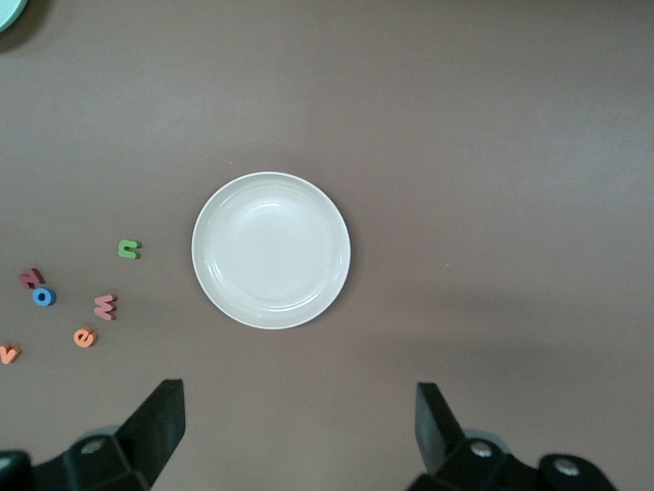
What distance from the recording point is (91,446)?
0.105 metres

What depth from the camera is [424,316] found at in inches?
20.57

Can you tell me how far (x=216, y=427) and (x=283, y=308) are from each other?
0.206 metres

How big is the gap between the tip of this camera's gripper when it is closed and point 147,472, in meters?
0.064

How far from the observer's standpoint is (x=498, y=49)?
472 mm

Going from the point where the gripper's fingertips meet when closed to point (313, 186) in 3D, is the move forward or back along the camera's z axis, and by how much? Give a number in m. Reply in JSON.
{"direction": "forward", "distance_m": 0.314}

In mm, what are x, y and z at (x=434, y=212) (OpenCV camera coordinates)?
(134, -44, 503)

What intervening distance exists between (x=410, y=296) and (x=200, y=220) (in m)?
0.284

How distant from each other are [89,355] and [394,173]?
0.487 metres

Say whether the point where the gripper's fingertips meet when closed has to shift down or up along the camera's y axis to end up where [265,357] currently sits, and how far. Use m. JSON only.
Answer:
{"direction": "down", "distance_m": 0.091}

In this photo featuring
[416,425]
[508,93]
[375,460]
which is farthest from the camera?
[375,460]

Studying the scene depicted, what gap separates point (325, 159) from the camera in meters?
0.497

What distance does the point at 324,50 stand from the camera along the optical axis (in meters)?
0.478

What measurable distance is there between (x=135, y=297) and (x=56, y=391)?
18.9 cm

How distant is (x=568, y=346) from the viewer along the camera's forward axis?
0.522 meters

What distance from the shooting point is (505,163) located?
491 mm

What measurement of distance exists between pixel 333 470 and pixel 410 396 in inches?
6.17

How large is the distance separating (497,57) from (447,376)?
41.1 cm

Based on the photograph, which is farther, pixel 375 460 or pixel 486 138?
pixel 375 460

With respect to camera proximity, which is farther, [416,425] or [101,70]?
[101,70]

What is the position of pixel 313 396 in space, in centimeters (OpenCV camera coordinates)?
(-2.3, 20.6, 54.5)

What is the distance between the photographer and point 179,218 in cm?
51.4

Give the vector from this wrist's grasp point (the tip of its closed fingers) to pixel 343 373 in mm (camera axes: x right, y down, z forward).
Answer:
(30, 113, 375)

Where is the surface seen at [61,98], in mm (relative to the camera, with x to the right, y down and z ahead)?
(-340, -188, 497)

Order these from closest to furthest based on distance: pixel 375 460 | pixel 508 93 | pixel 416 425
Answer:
pixel 416 425, pixel 508 93, pixel 375 460

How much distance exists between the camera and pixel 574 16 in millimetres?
465

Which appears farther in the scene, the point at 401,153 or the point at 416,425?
the point at 401,153
